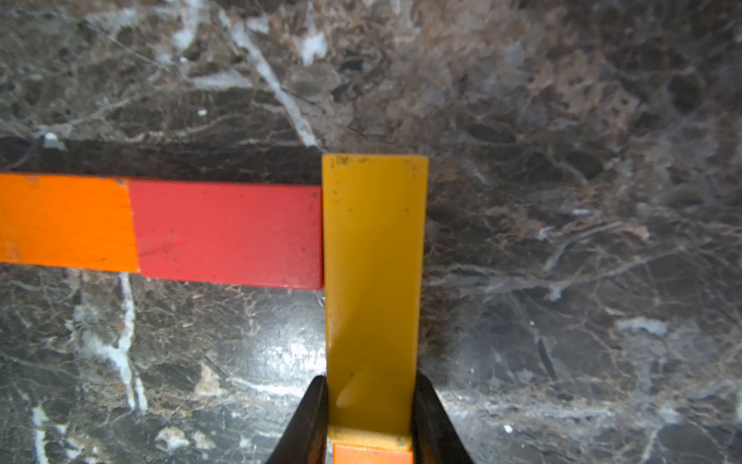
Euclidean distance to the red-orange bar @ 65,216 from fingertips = 11 cm.
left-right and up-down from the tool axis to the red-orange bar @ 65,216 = 10 cm left and 6 cm up.
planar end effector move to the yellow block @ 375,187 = 0 cm right and 7 cm up.
